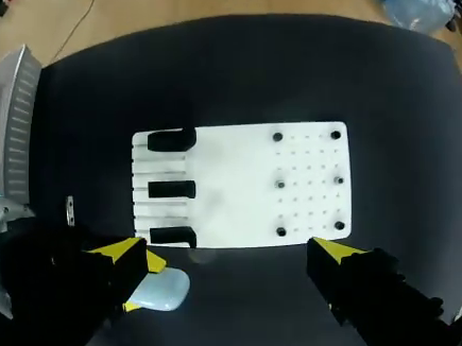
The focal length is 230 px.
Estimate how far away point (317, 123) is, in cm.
28.3
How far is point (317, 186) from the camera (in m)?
0.277
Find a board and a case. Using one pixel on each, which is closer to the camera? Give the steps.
Board: at (238, 180), depth ~ 28.3 cm
Case: at (163, 289), depth ~ 14.0 cm
Depths: 14.0 < 28.3
Answer: case
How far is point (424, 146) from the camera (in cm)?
27.6
